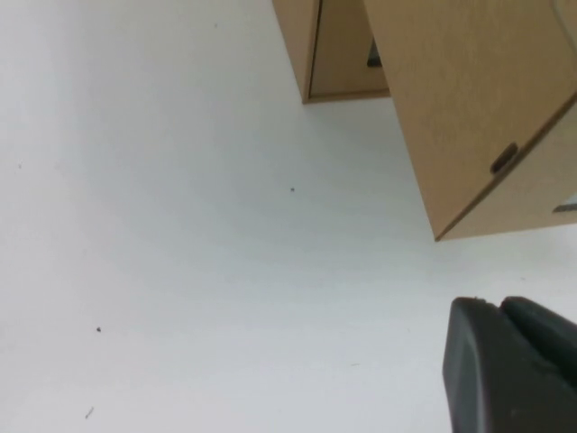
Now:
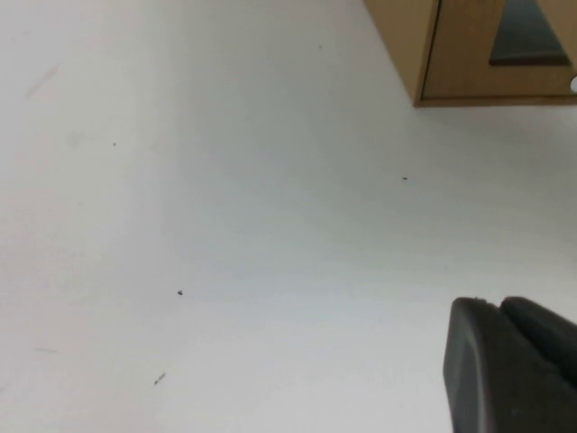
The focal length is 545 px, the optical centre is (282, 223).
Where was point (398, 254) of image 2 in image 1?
[287, 271]
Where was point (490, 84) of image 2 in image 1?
[370, 81]
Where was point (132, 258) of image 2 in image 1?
[51, 295]
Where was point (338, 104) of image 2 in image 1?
[233, 101]
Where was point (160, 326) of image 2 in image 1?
[84, 363]
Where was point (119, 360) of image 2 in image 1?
[52, 399]
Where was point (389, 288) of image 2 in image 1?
[279, 306]
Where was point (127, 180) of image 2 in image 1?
[34, 206]
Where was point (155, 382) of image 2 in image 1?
[85, 417]
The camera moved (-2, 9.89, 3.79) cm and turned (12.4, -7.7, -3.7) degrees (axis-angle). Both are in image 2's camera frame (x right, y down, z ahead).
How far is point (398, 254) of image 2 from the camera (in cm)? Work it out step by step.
Match in image 1: (287, 271)
Lens distortion: small
With the camera's turn undone = (287, 271) rotated by (-12.4, 7.7, 3.7) degrees = (356, 398)
Disparity in y = 398 - 254 = 144 px
Pixels from centre = 398 - 223 = 175 px
Depth = (focal length · move down - pixels from centre · move ahead) / disparity = (545 · 9.89 - 175 · 3.79) / 144 = (5390.05 - 663.25) / 144 = 4726.8 / 144 = 32.8 cm
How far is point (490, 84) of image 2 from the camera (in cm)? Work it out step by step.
Match in image 1: (370, 81)
Lens distortion: small
With the camera's turn undone = (370, 81) rotated by (-12.4, 7.7, 3.7) degrees = (449, 208)
Disparity in y = 208 - 84 = 124 px
Pixels from centre = 208 - 223 = -15 px
Depth = (focal length · move down - pixels from centre · move ahead) / disparity = (545 · 9.89 - (-15) · 3.79) / 124 = (5390.05 - (-56.85)) / 124 = 5446.9 / 124 = 43.9 cm
